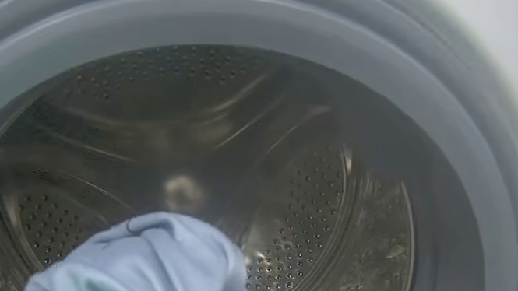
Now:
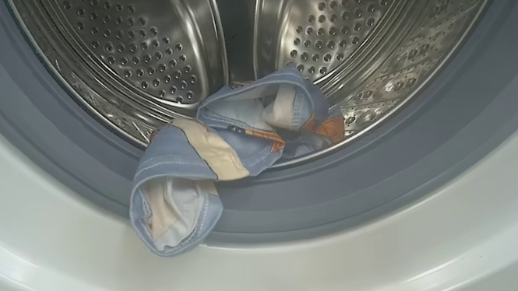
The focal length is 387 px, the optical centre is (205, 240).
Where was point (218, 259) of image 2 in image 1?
out of view
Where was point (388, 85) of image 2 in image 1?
out of view
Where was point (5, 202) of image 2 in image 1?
out of view
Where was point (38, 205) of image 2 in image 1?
out of view
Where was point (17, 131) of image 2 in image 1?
out of view
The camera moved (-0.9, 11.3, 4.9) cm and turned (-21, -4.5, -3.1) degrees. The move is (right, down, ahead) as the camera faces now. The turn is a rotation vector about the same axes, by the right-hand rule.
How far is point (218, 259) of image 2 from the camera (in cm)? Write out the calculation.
Same point in image 1: out of view, so can't triangulate
Depth ~ 27.1 cm
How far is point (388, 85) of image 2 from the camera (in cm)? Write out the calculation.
Same point in image 1: out of view, so can't triangulate
Depth ~ 46.0 cm
